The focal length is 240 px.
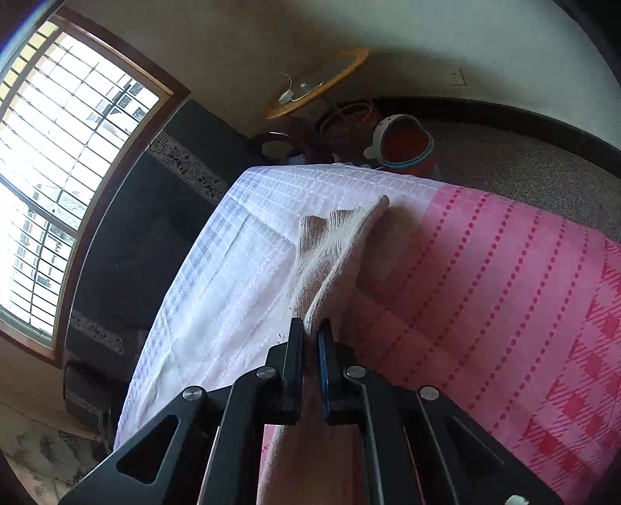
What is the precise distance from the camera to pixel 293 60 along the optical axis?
38.56 inches

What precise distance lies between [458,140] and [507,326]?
44.67 inches

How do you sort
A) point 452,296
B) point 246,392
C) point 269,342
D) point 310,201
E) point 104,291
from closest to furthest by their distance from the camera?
point 246,392 < point 452,296 < point 269,342 < point 310,201 < point 104,291

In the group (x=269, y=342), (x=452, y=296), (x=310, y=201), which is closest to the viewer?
(x=452, y=296)

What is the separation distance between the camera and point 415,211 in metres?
0.175

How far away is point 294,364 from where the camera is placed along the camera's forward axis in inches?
3.41

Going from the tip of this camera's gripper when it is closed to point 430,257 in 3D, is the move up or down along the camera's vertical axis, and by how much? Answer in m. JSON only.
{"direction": "up", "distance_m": 0.043}

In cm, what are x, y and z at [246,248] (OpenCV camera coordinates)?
(-8.2, -2.4, 30.0)

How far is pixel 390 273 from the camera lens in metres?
0.166

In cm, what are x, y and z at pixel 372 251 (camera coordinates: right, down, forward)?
(4.8, -1.1, 18.1)

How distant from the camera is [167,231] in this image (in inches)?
35.05

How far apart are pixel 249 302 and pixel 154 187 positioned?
92.1 centimetres

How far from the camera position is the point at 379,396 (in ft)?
0.215

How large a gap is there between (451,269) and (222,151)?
1063 millimetres

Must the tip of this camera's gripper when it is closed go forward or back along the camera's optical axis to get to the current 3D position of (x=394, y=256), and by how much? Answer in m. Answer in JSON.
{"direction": "forward", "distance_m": 0.041}

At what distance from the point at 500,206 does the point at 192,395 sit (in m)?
0.209

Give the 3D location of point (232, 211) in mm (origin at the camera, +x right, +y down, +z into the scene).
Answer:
(-126, -89, 371)

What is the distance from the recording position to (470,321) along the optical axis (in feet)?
0.395

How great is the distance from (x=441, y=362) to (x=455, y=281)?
5.2 centimetres

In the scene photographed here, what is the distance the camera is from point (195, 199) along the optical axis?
944 millimetres

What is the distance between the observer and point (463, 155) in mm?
818

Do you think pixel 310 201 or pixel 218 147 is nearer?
pixel 310 201

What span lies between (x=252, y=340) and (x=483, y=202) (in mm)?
239

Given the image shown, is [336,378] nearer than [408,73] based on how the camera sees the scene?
Yes

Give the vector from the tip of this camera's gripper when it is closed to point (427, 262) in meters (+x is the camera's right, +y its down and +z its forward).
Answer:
(0.080, -0.039, 0.024)

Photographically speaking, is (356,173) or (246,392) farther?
(356,173)

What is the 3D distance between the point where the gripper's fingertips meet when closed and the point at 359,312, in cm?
4.3
